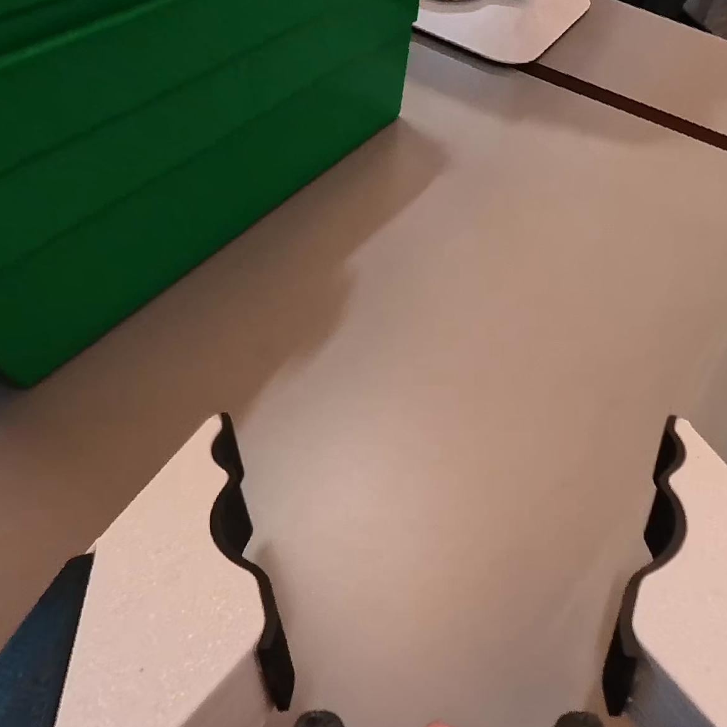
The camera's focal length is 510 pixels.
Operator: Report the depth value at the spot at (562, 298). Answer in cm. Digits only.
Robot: 25.9
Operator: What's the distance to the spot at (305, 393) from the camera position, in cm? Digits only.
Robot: 22.4
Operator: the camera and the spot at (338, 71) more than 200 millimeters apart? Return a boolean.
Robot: True
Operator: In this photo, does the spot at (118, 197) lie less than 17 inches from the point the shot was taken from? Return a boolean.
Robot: True
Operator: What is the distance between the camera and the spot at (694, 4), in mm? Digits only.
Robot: 2199
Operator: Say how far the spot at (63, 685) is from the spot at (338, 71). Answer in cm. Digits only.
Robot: 28.2
